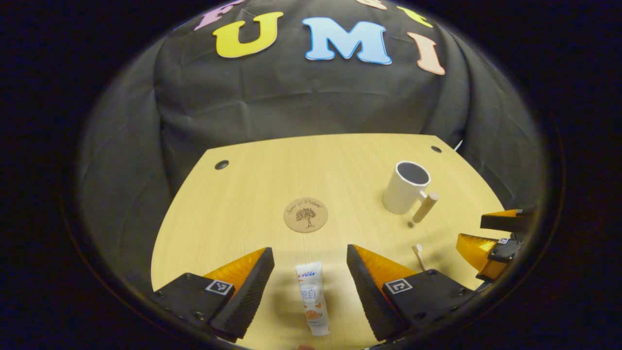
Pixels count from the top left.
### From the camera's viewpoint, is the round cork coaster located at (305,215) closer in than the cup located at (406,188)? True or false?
false

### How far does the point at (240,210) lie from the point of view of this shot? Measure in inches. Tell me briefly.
Around 14.2 inches.

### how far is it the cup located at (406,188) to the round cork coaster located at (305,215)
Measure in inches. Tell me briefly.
Just about 8.9 inches.

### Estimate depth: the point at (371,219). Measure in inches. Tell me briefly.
Approximately 12.3 inches.

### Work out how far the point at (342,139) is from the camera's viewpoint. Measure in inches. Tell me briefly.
I'd estimate 24.9 inches.

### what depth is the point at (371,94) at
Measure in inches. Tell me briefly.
24.3 inches or so.

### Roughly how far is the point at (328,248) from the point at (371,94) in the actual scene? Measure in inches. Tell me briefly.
About 29.9 inches, straight-line.

